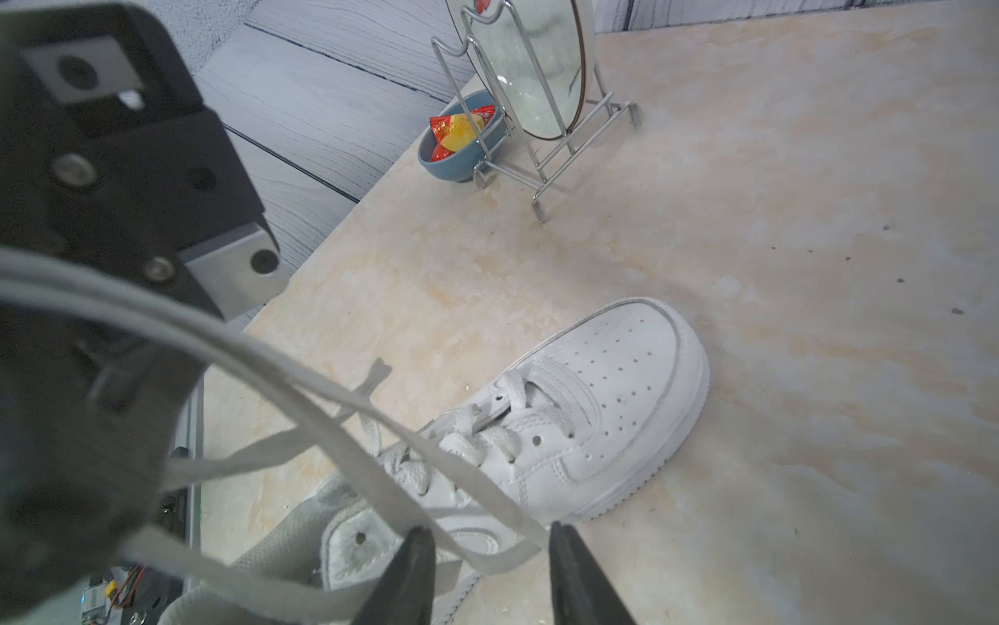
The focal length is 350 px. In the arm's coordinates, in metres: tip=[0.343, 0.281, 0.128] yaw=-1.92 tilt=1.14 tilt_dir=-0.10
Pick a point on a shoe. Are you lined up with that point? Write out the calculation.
Shoe: at (580, 420)
Spot straight below the gripper: (601, 565)
Offset right in the picture: about 0.016 m (measured parallel to the ground, though from here the point appears left of the landing spot)
Offset up in the picture: about 0.044 m
Picture right, in the arm's axes = (cos(yaw), sin(yaw)) = (cos(-1.92), sin(-1.92)) = (-0.342, -0.940)
Picture up, in the arm's axes = (-sin(yaw), cos(yaw)) = (0.940, -0.342)
Move = offset right * picture right + offset up * picture up = 0.016 * (-0.342, -0.940) + 0.044 * (0.940, -0.342) = (0.036, -0.030) m
Goal = tip + move = (0.343, 0.281) + (0.036, -0.030) = (0.379, 0.251) m
Length of the move = sqrt(0.036^2 + (-0.030)^2) = 0.047 m
Lined up (within 0.02 m)? 0.047 >= 0.02, so no
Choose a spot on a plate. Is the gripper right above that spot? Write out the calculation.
Plate: at (556, 46)
Spot straight below the gripper: (601, 565)
Offset right in the picture: about 0.044 m (measured parallel to the ground, though from here the point appears left of the landing spot)
Offset up in the picture: about 0.282 m
Picture right, in the arm's axes = (cos(yaw), sin(yaw)) = (cos(-1.92), sin(-1.92)) = (-0.342, -0.940)
Picture up, in the arm's axes = (-sin(yaw), cos(yaw)) = (0.940, -0.342)
Move = offset right * picture right + offset up * picture up = 0.044 * (-0.342, -0.940) + 0.282 * (0.940, -0.342) = (0.250, -0.138) m
Goal = tip + move = (0.343, 0.281) + (0.250, -0.138) = (0.593, 0.143) m
Length of the move = sqrt(0.250^2 + (-0.138)^2) = 0.286 m
Lined up (within 0.02 m)? 0.286 >= 0.02, so no
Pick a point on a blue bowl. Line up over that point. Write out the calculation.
Blue bowl: at (452, 167)
Spot straight below the gripper: (601, 565)
Offset right in the picture: about -0.096 m
Offset up in the picture: about 0.351 m
Picture right, in the arm's axes = (cos(yaw), sin(yaw)) = (cos(-1.92), sin(-1.92)) = (-0.342, -0.940)
Picture up, in the arm's axes = (-sin(yaw), cos(yaw)) = (0.940, -0.342)
Move = offset right * picture right + offset up * picture up = -0.096 * (-0.342, -0.940) + 0.351 * (0.940, -0.342) = (0.363, -0.030) m
Goal = tip + move = (0.343, 0.281) + (0.363, -0.030) = (0.706, 0.251) m
Length of the move = sqrt(0.363^2 + (-0.030)^2) = 0.364 m
Lined up before moving (within 0.02 m)? 0.364 >= 0.02, so no
